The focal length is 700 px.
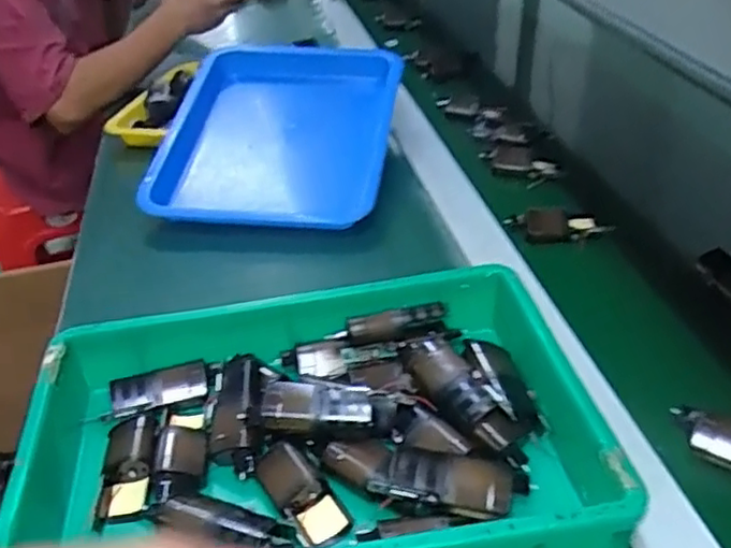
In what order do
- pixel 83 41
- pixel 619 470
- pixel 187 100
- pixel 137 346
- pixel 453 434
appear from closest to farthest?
pixel 619 470
pixel 453 434
pixel 137 346
pixel 187 100
pixel 83 41

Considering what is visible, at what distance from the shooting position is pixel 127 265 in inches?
30.31

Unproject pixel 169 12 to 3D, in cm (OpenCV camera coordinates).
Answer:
(-34.1, -45.2, 122.3)

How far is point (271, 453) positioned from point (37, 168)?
1037 millimetres

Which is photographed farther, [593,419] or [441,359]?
[441,359]

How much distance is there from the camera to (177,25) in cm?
124.1

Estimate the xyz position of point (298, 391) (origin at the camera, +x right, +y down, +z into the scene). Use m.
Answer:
(-0.047, 0.083, 0.493)

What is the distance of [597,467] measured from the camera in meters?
0.42

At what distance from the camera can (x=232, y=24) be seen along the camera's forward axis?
137.5 centimetres

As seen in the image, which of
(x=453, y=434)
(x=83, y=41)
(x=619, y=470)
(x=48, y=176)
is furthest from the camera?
(x=83, y=41)

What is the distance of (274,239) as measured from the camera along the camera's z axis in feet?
2.48

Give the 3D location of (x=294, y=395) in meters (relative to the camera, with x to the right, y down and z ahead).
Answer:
(-0.050, 0.087, 0.495)

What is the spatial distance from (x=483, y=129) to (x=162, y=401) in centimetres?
57.3

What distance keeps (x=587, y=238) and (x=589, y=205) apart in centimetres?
5.1

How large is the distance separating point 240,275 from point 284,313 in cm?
19.8

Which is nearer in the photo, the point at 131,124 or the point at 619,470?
the point at 619,470

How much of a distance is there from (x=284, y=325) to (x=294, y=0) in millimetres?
1154

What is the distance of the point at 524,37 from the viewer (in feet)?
5.48

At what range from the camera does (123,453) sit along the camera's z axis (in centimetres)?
48.7

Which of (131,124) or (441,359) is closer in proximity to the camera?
(441,359)

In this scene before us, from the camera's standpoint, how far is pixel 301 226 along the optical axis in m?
0.76

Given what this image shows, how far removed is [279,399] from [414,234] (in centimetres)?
30.2

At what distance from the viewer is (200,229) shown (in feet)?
2.55
